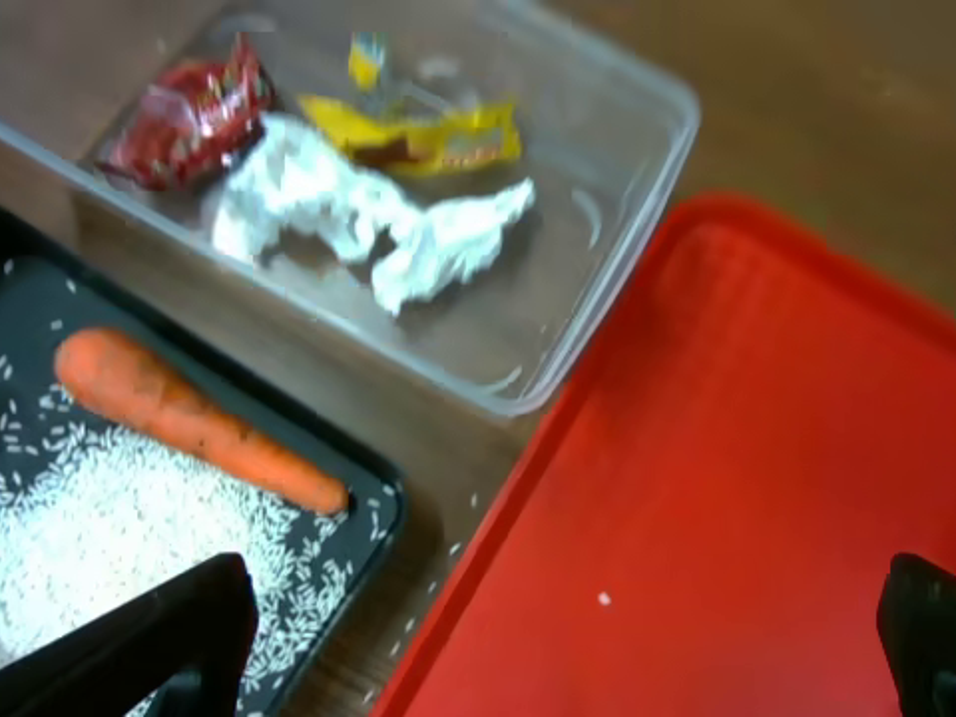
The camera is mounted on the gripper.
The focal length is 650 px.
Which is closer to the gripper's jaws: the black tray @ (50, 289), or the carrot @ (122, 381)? It's the carrot.
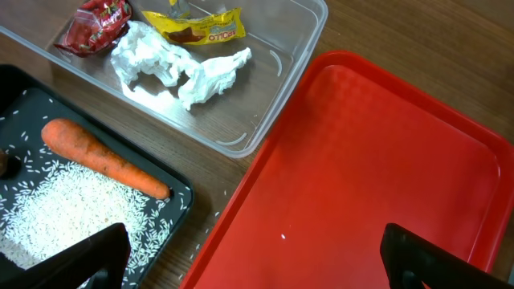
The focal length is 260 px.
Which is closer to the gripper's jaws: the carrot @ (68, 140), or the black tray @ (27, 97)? It's the carrot.
